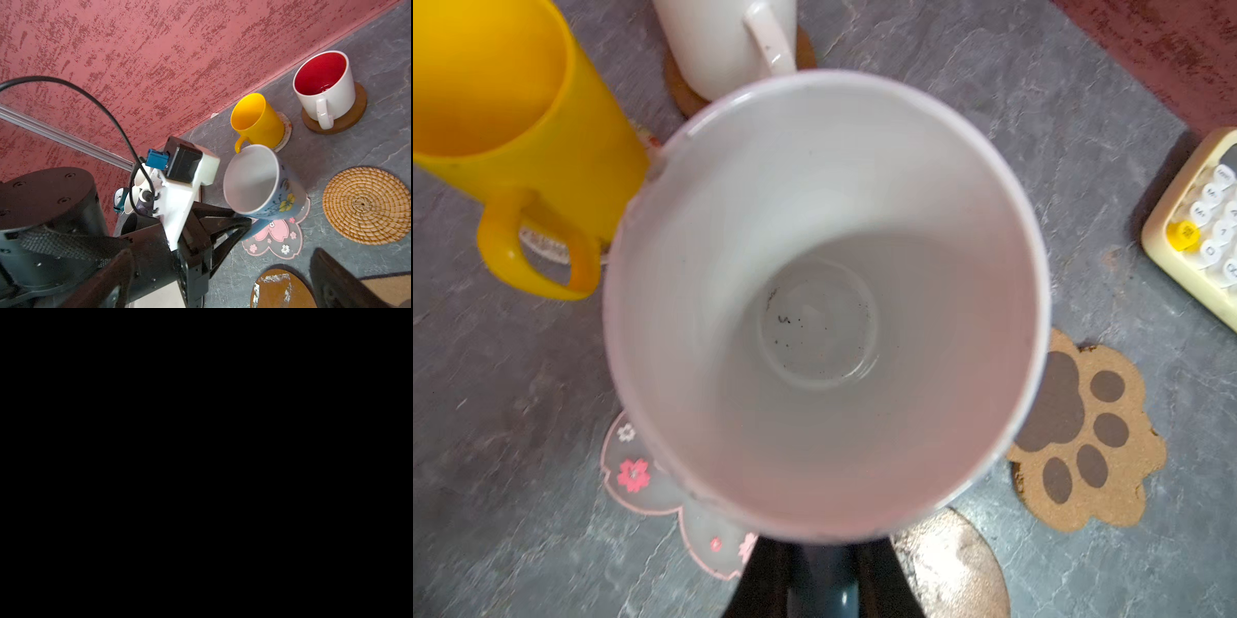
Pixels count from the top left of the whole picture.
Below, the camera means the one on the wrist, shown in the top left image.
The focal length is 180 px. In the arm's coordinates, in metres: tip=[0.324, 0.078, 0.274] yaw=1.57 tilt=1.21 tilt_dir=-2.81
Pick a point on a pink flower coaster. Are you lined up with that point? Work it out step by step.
Pink flower coaster: pixel (276, 241)
Where the gripper would land if lowered vertically: (335, 280)
Error right in the image ≈ -0.074 m
Error up in the image ≈ 0.060 m
Image right, in the arm's axes = (cos(yaw), sin(yaw)) = (cos(1.57), sin(1.57)) = (0.001, 1.000)
Image up, in the arm's axes = (-sin(yaw), cos(yaw)) = (-1.000, 0.001)
Move = error right · image right + error up · image up = -0.074 · (0.001, 1.000) + 0.060 · (-1.000, 0.001) = (-0.060, -0.074) m
New position = tip + move = (0.324, 0.078) + (-0.060, -0.074) = (0.264, 0.004) m
Length of the move = √((-0.060)² + (-0.074)²) = 0.095 m
Lined up (within 0.02 m)? 0.095 ≥ 0.02, so no
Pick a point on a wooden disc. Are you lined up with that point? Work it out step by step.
Wooden disc: pixel (356, 114)
Where the gripper would land if lowered vertically: (335, 280)
Error right in the image ≈ 0.115 m
Error up in the image ≈ 0.223 m
Image right, in the arm's axes = (cos(yaw), sin(yaw)) = (cos(1.57), sin(1.57)) = (0.001, 1.000)
Image up, in the arm's axes = (-sin(yaw), cos(yaw)) = (-1.000, 0.001)
Move = error right · image right + error up · image up = 0.115 · (0.001, 1.000) + 0.223 · (-1.000, 0.001) = (-0.223, 0.115) m
New position = tip + move = (0.324, 0.078) + (-0.223, 0.115) = (0.101, 0.193) m
Length of the move = √((-0.223)² + 0.115²) = 0.251 m
Lined up (within 0.02 m)? 0.251 ≥ 0.02, so no
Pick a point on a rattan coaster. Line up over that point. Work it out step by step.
Rattan coaster: pixel (368, 205)
Where the gripper would land if lowered vertically: (335, 280)
Error right in the image ≈ 0.075 m
Error up in the image ≈ 0.082 m
Image right, in the arm's axes = (cos(yaw), sin(yaw)) = (cos(1.57), sin(1.57)) = (0.001, 1.000)
Image up, in the arm's axes = (-sin(yaw), cos(yaw)) = (-1.000, 0.001)
Move = error right · image right + error up · image up = 0.075 · (0.001, 1.000) + 0.082 · (-1.000, 0.001) = (-0.082, 0.075) m
New position = tip + move = (0.324, 0.078) + (-0.082, 0.075) = (0.242, 0.153) m
Length of the move = √((-0.082)² + 0.075²) = 0.111 m
Already lined up (within 0.02 m)? 0.111 ≥ 0.02, so no
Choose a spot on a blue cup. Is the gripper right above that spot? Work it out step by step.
Blue cup: pixel (285, 196)
Where the gripper would land if lowered vertically: (335, 280)
Error right in the image ≈ 0.009 m (as if seen from straight overhead; perspective puts the point's pixel left of the landing spot)
Error up in the image ≈ 0.066 m
Image right, in the arm's axes = (cos(yaw), sin(yaw)) = (cos(1.57), sin(1.57)) = (0.001, 1.000)
Image up, in the arm's axes = (-sin(yaw), cos(yaw)) = (-1.000, 0.001)
Move = error right · image right + error up · image up = 0.009 · (0.001, 1.000) + 0.066 · (-1.000, 0.001) = (-0.066, 0.009) m
New position = tip + move = (0.324, 0.078) + (-0.066, 0.009) = (0.258, 0.087) m
Length of the move = √((-0.066)² + 0.009²) = 0.067 m
Lined up (within 0.02 m)? 0.067 ≥ 0.02, so no
